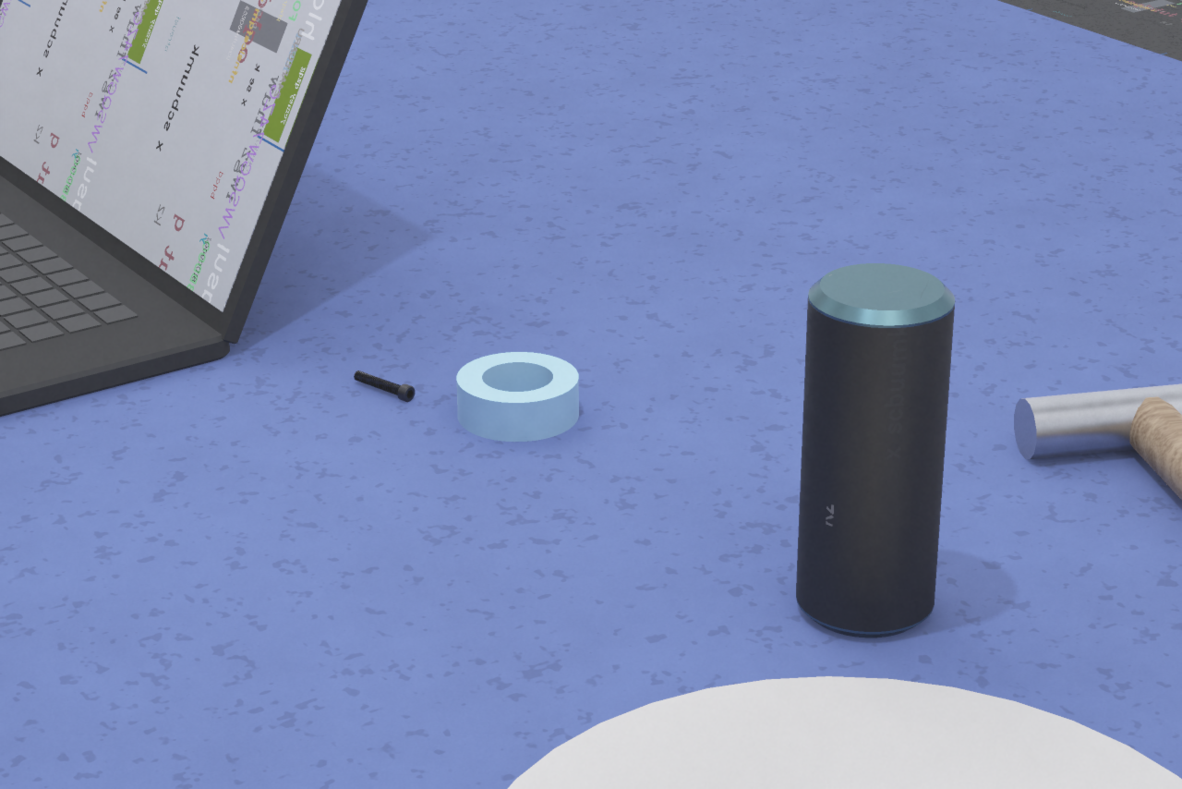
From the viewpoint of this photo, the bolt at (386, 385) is 43.2 in away.
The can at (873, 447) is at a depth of 34.1 in.
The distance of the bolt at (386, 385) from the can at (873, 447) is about 12.0 in.
